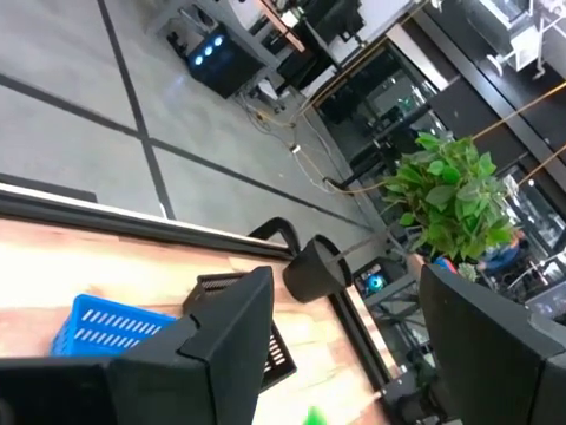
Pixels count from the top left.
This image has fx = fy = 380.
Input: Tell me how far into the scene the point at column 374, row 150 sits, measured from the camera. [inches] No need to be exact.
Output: about 187 in
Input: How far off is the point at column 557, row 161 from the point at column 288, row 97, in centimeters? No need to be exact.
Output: about 325 cm
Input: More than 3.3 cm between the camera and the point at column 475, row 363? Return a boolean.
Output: true
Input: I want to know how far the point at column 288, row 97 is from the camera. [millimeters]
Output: about 4978 mm
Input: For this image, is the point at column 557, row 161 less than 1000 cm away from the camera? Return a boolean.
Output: true
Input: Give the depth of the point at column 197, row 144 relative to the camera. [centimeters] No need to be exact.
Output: about 270 cm
